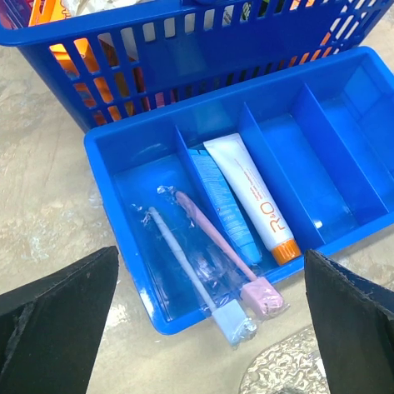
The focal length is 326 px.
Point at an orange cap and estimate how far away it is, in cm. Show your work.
Pixel: (286, 252)
Opposite edges: (275, 258), (296, 246)
Size in pixels = √((296 - 275)² + (258 - 246)²) = 24 px
Actual size ≈ 2.5 cm
Distance from the camera = focal length · actual size / size in pixels = 326 · 2.5 / 24 = 34.0 cm
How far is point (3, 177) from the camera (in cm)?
36.2
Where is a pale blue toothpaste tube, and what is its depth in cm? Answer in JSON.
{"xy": [227, 208], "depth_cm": 34.9}
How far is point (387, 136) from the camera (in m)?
0.401
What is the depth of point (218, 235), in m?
0.306
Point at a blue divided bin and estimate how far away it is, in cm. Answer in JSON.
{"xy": [372, 225], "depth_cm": 30.1}
